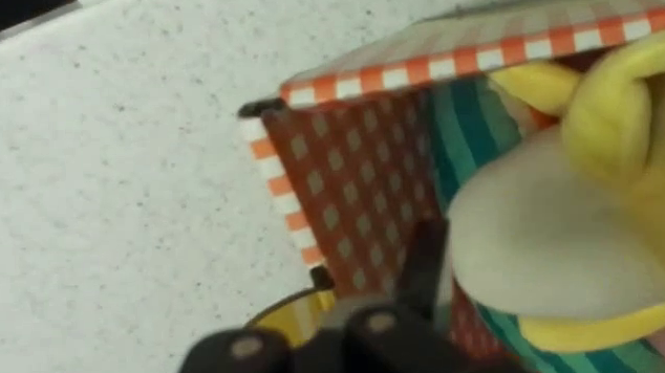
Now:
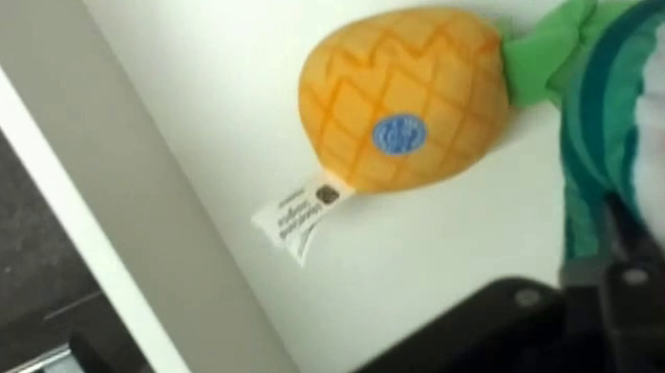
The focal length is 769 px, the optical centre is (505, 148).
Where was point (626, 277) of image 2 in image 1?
on the gripper
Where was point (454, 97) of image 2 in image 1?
out of view
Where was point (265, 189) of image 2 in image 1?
out of view
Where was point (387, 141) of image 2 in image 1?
out of view
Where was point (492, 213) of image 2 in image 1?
out of view
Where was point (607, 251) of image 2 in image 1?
on the gripper
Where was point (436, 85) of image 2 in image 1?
out of view
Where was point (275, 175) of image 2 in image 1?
out of view
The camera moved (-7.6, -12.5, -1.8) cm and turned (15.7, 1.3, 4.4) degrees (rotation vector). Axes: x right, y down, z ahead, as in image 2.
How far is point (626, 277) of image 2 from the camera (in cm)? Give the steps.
In image 1: it moves with the camera, so can't triangulate
Estimated depth ≈ 12.7 cm
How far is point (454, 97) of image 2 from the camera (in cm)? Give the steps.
In image 1: out of view, so can't triangulate
Estimated depth ≈ 34.0 cm
